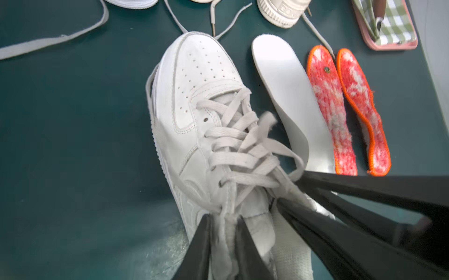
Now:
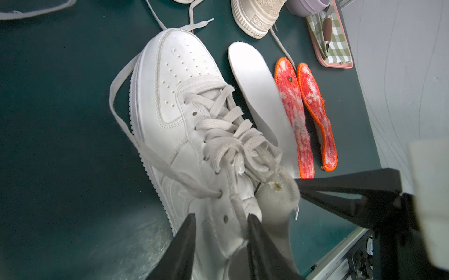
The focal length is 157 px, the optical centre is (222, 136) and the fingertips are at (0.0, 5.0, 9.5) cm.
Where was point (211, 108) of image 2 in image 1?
[224, 114]
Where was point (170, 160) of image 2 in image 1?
[181, 166]
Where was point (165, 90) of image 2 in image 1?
[180, 96]
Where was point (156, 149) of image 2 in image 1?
[170, 155]
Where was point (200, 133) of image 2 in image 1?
[209, 141]
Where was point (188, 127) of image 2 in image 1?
[199, 134]
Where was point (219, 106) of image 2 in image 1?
[232, 111]
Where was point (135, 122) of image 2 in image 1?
[154, 126]
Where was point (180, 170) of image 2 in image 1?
[189, 177]
